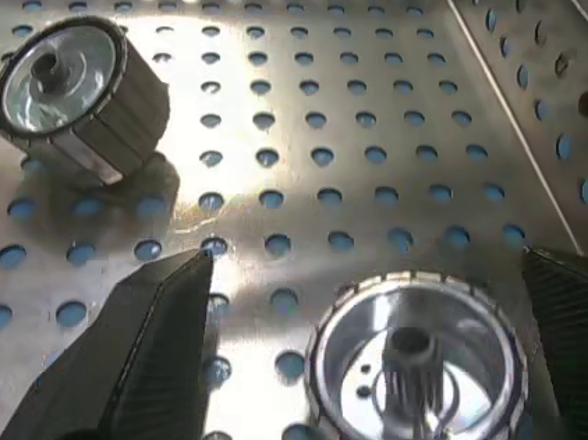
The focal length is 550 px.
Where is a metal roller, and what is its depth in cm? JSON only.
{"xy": [78, 100], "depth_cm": 12.2}
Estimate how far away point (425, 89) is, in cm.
16.8
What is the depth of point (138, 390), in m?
0.067
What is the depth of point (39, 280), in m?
0.118
